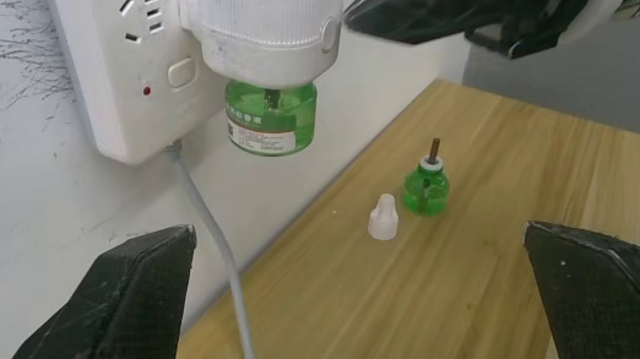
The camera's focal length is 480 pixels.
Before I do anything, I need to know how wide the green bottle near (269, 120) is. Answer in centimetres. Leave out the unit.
3.8
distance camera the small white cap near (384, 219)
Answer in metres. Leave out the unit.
0.423
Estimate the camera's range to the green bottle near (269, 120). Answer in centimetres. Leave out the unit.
20.1
